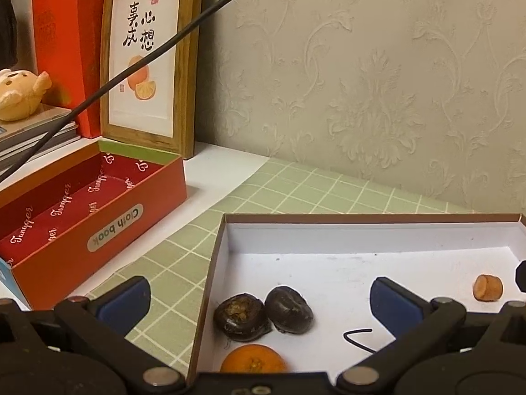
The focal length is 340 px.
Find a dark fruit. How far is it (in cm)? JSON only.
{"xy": [286, 308], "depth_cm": 22.8}
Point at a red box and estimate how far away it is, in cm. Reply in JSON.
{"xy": [46, 232], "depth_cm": 35.0}
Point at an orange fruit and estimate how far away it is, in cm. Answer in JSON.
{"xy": [251, 357], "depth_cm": 18.4}
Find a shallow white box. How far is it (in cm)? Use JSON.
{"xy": [332, 259], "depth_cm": 31.1}
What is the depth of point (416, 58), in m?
0.363
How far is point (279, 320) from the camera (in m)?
0.228
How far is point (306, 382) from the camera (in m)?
0.061
